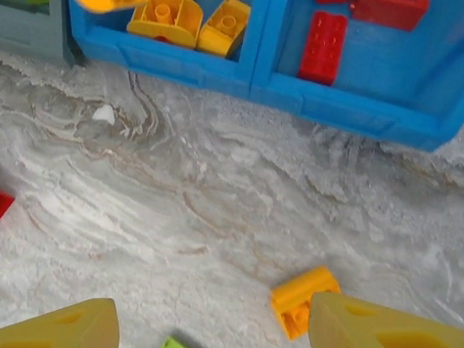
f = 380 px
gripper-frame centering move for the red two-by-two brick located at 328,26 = Right: 11 centimeters / up: 4 centimeters.
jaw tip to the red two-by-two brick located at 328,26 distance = 31 centimeters.
